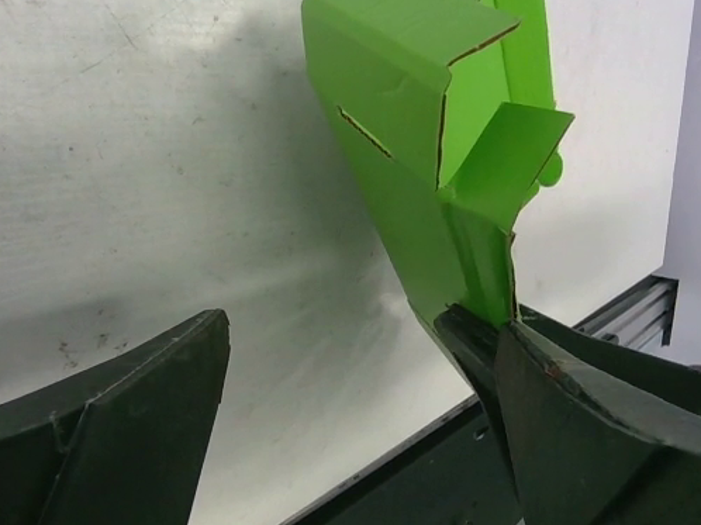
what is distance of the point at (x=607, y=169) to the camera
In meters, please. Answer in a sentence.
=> Looking through the camera, the point at (x=607, y=169) is about 0.487 m away.
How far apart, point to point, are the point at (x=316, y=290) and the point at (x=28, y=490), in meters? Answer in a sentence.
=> Going straight from the point at (x=316, y=290) to the point at (x=28, y=490) covers 0.192 m.
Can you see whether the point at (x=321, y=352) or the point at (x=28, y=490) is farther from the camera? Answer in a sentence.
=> In terms of distance to the camera, between the point at (x=321, y=352) and the point at (x=28, y=490) the larger belongs to the point at (x=321, y=352).
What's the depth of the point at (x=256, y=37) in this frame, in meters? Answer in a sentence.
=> The image puts the point at (x=256, y=37) at a depth of 0.214 m.
